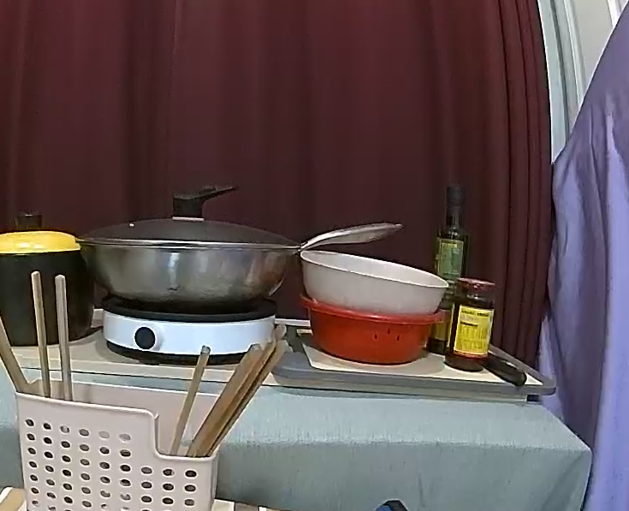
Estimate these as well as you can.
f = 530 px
Which is closest to the camera between the point at (28, 356) and the point at (350, 4)? The point at (28, 356)
Which is closest to the camera between the point at (458, 266) and the point at (298, 388)? The point at (298, 388)
I'd like the distance from the camera to the point at (479, 74). A rough figure will do. Say it as you would aloud. One thousand thirty millimetres
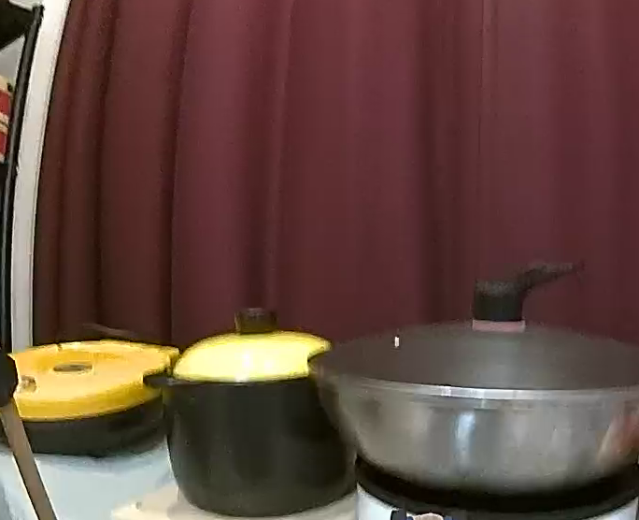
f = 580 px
Which is closest to the camera between the point at (23, 50) and the point at (91, 426)? The point at (91, 426)
Which is closest to the camera between the point at (600, 19) and the point at (415, 271)? The point at (600, 19)
I'd like the distance from the camera to the point at (400, 50). A rough figure will do. Say it as you would aloud. Nine hundred eleven millimetres
